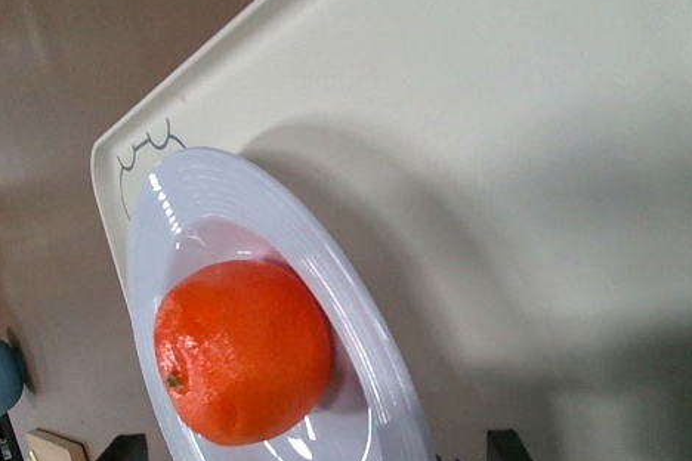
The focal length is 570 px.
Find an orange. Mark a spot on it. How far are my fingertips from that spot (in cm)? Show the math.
Where the fingertips would meet: at (319, 439), depth ≈ 16.4 cm
Orange: at (240, 333), depth ≈ 20.0 cm
Ahead = object depth − fingertip depth = 20.0 − 16.4 = 3.6 cm
Right of the fingertips ≈ -3.0 cm
Down from the fingertips ≈ -2.4 cm
Straight-line distance = √(ahead² + right² + down²) = √(3.6² + (-3.0)² + (-2.4)²) = 5.3 cm
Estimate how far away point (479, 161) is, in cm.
16.8
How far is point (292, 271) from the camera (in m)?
0.22
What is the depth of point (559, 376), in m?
0.17
